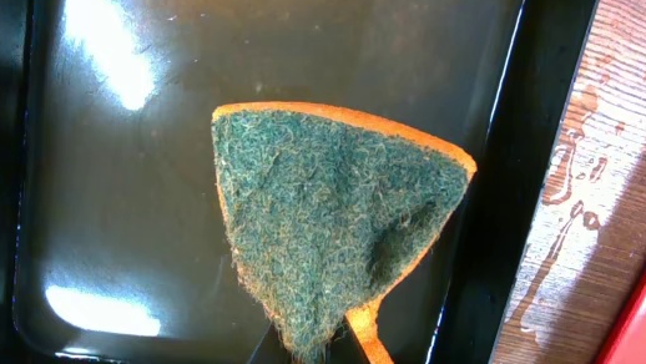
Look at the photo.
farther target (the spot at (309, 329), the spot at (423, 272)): The spot at (423, 272)
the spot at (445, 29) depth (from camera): 6.2 in
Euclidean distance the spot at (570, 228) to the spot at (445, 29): 4.2 in
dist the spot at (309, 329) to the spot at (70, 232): 4.9 in
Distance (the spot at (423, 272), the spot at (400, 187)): 4.0 in
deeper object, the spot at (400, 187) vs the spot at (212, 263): The spot at (212, 263)
